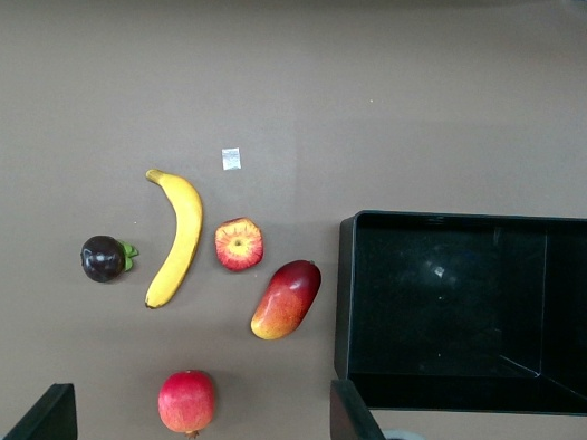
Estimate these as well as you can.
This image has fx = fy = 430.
Does the banana fall inside a 70 centimetres radius around the gripper's fingertips?

yep

Please indicate whether the gripper jaws are to the right or left of the apple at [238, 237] in the image.

left

